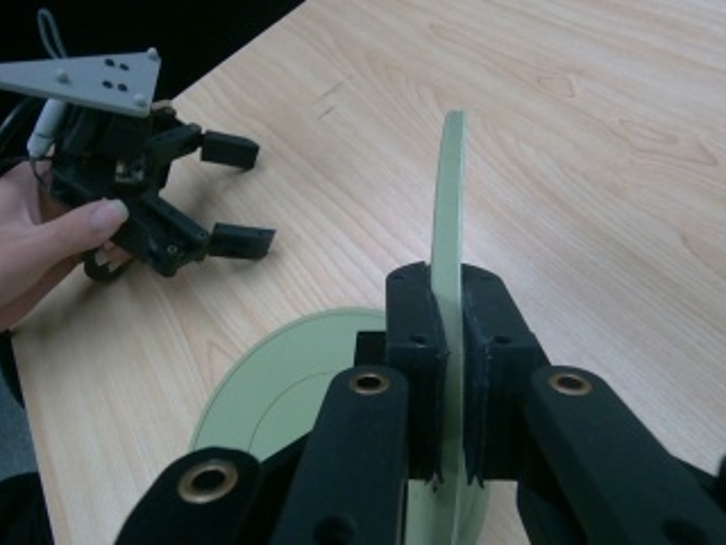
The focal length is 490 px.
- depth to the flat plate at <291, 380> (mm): 269
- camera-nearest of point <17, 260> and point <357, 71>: point <17, 260>
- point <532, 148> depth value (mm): 305
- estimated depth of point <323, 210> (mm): 343
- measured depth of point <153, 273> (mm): 373
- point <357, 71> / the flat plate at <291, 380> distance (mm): 269
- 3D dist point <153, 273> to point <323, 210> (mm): 138
